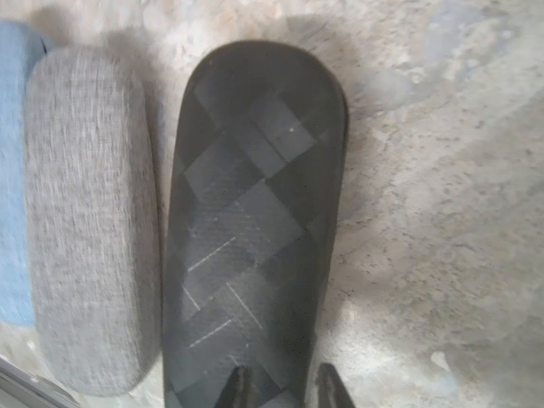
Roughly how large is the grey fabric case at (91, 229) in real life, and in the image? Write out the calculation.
Actual size ≈ 15.6 cm
Opposite edges: (82, 47), (101, 395)
Size in the image = √((101 − 82)² + (395 − 47)²) = 349 px
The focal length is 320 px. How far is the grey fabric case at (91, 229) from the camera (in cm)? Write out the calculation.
Distance = focal length × actual size / size in the image = 320 × 15.6 / 349 = 14.3 cm
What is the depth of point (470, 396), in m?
0.114
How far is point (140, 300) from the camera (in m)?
0.152
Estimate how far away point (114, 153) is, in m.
0.142
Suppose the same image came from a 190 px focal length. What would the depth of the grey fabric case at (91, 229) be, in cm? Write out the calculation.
Distance = focal length × actual size / size in the image = 190 × 15.6 / 349 = 8.5 cm
